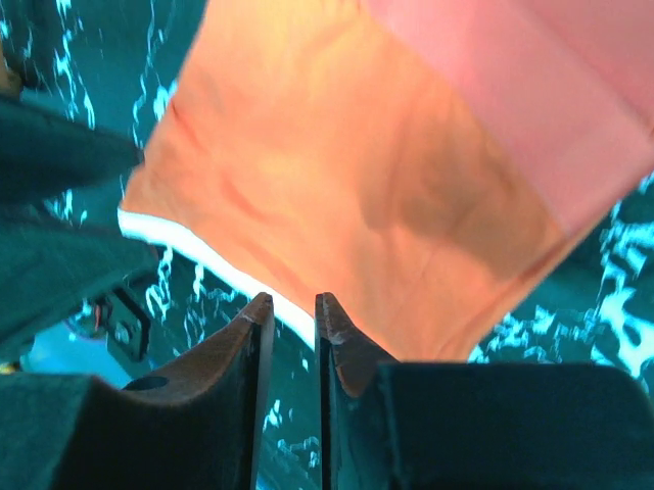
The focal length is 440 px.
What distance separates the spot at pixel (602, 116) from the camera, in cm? 12.8cm
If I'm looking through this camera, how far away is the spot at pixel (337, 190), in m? 0.198m
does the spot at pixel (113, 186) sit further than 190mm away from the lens yes
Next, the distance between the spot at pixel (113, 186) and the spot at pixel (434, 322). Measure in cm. 26.3cm
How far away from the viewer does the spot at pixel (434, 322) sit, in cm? 19.3cm
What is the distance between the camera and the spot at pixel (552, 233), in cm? 15.0cm
